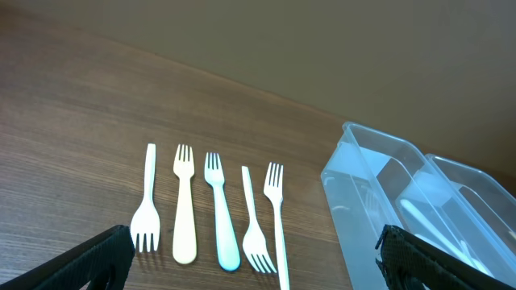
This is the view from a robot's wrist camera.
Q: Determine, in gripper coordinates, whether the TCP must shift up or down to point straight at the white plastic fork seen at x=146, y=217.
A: In the end effector's frame, the vertical direction toward the white plastic fork seen at x=146, y=217 is down.
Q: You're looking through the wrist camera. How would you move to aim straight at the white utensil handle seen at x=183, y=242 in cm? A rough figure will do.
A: The move is 7 centimeters left and 12 centimeters down.
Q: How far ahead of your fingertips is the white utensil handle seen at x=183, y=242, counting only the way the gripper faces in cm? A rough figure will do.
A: It's 12 centimeters.
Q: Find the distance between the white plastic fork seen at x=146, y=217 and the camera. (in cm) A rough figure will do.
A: That's 26 centimeters.
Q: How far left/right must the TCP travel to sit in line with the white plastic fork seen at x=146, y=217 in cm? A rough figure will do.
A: My estimate is 11 centimeters left.
